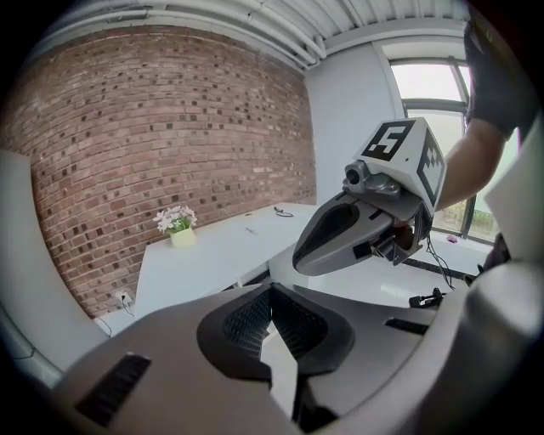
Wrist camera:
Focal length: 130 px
**Is pixel (188, 274) farther from the camera than pixel (280, 190)? Write 1 for yes and 0 for no.**
0

**What's the straight distance from pixel (291, 229) over to pixel (257, 149)?**
Approx. 83.9 cm

**Give me the depth of pixel (257, 149).**
Approx. 109.4 cm

**Of the two, pixel (291, 229) and pixel (303, 198), which one is farther back?**
Pixel (303, 198)

**Roughly how much farther back than pixel (262, 108) is pixel (289, 102)?**
Approx. 20.5 cm

**Straight-line distance, pixel (289, 102) to pixel (280, 190)?**
Approx. 111.4 cm

